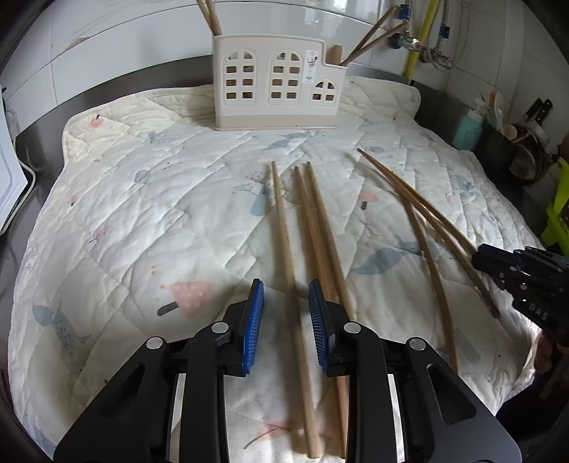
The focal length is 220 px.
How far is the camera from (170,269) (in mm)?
131

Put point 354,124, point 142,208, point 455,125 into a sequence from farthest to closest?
point 455,125, point 354,124, point 142,208

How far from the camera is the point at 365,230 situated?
171 millimetres

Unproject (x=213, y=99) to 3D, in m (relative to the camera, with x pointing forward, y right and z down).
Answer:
(0.289, -0.116, -0.207)

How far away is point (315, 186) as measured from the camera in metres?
0.20

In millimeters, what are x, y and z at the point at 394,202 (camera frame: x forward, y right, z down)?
(200, 108, -27)

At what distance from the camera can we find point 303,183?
0.20 metres

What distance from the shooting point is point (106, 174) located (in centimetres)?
20.1

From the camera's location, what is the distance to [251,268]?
0.458 feet

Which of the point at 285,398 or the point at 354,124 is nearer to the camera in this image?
the point at 285,398

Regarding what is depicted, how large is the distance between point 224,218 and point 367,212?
12.2 centimetres

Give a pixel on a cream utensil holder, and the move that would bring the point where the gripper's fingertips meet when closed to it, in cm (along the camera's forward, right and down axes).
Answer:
(274, 89), offset (12.3, -1.7, -22.5)

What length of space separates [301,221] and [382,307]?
88mm

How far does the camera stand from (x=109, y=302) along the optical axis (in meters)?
0.11

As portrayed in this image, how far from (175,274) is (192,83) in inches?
12.64

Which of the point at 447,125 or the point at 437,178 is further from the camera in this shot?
the point at 447,125

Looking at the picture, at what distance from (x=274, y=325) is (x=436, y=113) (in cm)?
70.4

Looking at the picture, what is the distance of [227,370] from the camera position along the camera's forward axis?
0.06 metres
